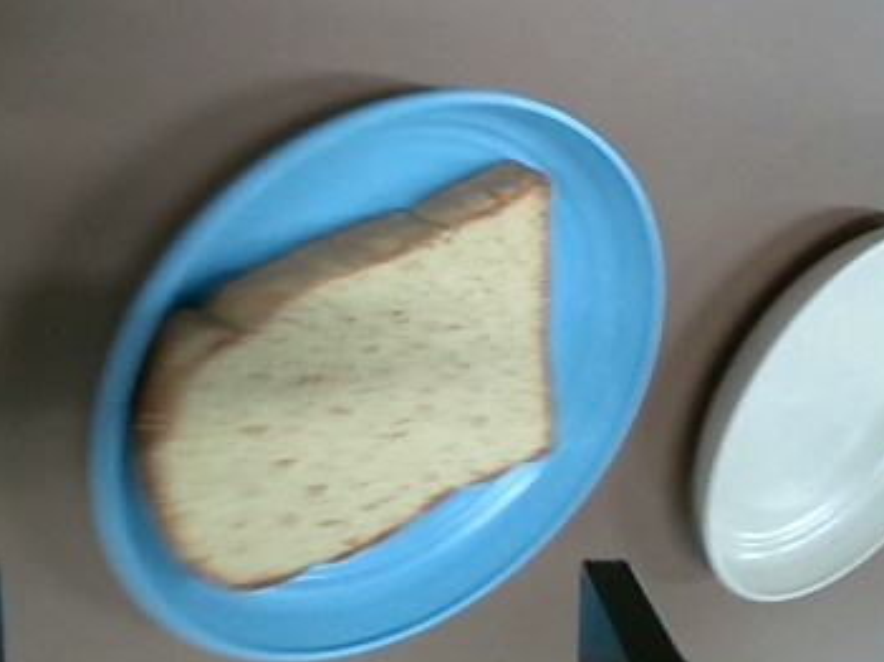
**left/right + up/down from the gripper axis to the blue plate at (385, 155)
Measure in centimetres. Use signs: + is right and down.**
(1.8, -6.7)

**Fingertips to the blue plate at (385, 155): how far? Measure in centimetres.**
14.8

